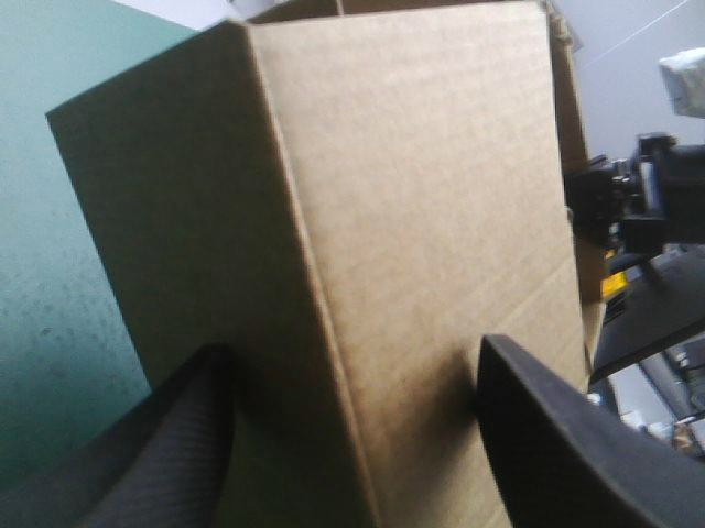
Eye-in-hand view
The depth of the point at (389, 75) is 109 millimetres.
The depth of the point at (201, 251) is 111 millimetres.
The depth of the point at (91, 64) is 496 millimetres.
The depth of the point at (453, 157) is 130 millimetres.
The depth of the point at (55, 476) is 71 millimetres.
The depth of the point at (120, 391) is 347 millimetres.
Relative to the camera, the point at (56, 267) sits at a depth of 357 millimetres.
